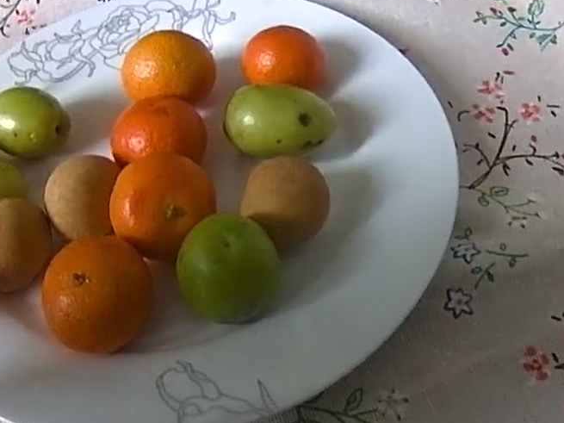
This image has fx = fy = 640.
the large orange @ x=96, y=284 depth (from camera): 16 centimetres
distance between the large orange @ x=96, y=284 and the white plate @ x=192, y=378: 4 centimetres
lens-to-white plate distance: 17 centimetres
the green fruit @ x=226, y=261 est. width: 3 centimetres
